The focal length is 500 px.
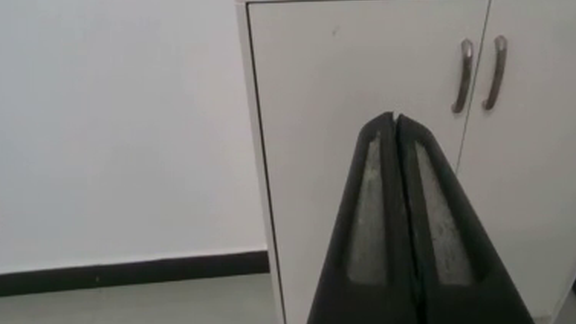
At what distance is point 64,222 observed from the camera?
97.0cm

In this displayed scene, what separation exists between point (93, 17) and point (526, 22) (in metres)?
0.563

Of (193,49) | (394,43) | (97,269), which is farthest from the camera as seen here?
(97,269)

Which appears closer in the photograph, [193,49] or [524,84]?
[524,84]

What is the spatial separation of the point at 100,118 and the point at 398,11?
551 millimetres

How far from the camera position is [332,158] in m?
0.547

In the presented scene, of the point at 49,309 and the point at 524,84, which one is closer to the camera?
the point at 524,84

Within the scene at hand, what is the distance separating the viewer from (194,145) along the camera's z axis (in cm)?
86.6

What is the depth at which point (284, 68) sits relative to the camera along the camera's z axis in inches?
18.42

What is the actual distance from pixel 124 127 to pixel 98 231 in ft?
0.832

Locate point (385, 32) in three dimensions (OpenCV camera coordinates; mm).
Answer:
(91, -120, 456)

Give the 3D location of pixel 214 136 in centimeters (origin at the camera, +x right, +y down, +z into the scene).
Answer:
(-11.8, -4.3, 85.5)

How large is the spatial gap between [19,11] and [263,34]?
0.440 m

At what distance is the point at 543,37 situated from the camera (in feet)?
1.547

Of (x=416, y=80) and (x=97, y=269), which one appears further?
(x=97, y=269)

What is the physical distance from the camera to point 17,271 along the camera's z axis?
104.6 centimetres

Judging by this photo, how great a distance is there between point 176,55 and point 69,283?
0.567m

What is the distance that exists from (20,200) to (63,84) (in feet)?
0.868

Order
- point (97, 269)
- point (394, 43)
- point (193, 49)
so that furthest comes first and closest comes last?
point (97, 269)
point (193, 49)
point (394, 43)

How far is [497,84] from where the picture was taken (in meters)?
0.495

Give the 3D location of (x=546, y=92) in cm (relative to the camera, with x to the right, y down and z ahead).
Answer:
(28.2, -7.6, 51.4)

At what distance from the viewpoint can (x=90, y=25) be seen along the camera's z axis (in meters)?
0.729

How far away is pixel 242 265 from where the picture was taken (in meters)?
1.063
